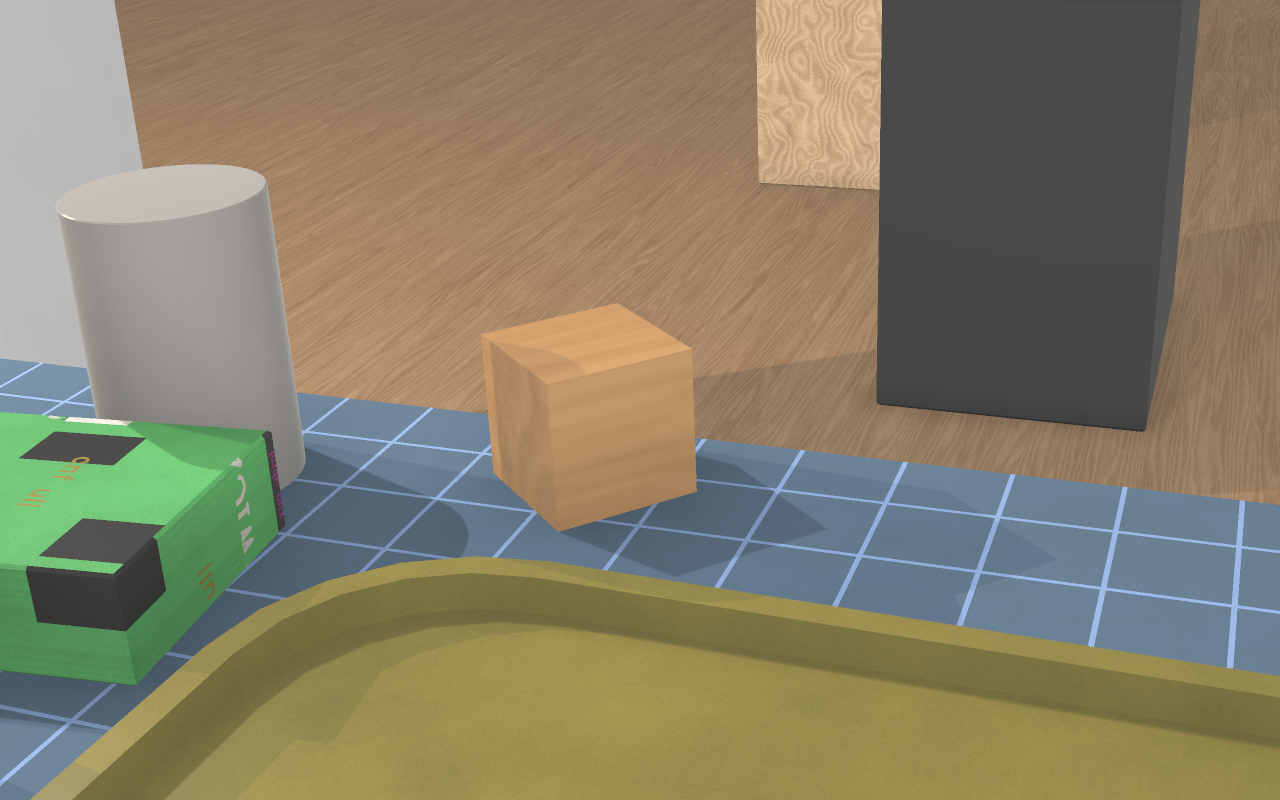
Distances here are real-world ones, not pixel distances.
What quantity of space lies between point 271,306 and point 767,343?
1.772m

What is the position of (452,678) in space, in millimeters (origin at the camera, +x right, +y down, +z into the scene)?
(-39, 58, 339)

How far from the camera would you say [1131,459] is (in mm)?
1807

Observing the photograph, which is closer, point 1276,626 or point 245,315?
point 1276,626

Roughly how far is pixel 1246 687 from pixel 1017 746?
44mm

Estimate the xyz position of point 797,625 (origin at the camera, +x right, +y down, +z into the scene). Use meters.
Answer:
(0.032, 0.046, 0.338)

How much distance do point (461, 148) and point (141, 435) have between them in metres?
2.809

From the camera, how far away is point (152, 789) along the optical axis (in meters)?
0.309

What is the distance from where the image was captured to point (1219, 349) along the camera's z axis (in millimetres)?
2081

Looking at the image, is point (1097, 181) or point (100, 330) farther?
point (1097, 181)

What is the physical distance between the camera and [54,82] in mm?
1586

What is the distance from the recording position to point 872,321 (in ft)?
7.295

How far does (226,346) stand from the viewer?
15.98 inches

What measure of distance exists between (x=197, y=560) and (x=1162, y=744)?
0.208 metres

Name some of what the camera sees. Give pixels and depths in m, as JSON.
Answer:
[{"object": "cylinder", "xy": [183, 302], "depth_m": 0.397}]

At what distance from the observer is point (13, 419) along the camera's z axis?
0.412 m

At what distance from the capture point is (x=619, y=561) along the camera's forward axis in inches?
15.25

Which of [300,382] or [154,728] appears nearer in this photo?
[154,728]
